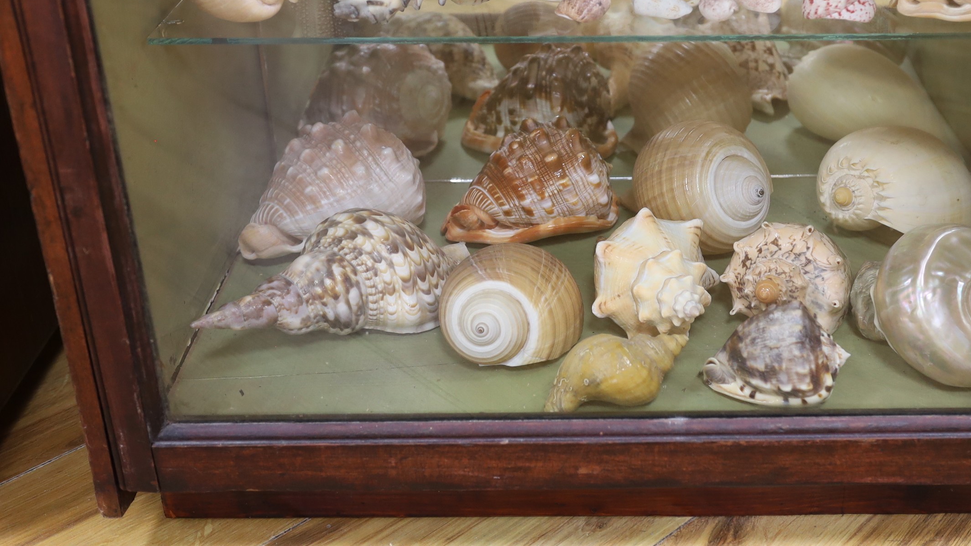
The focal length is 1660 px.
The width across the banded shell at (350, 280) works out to 0.10 m.
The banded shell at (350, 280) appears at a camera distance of 1.38 m.
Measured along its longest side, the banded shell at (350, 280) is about 0.24 m.
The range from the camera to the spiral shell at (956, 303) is 1.33 m.
